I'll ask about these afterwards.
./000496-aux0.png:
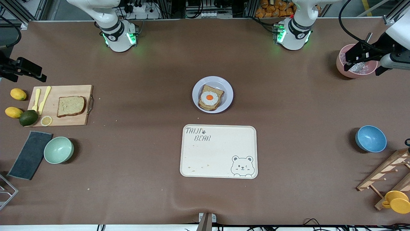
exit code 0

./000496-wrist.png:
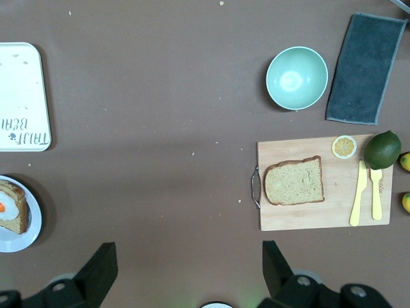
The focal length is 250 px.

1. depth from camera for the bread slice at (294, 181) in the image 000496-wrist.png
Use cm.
62.0
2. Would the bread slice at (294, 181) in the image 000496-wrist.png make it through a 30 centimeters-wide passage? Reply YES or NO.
YES
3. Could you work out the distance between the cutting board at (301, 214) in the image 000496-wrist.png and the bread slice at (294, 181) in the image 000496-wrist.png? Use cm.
9.2
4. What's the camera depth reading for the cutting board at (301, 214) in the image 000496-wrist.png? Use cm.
63.5
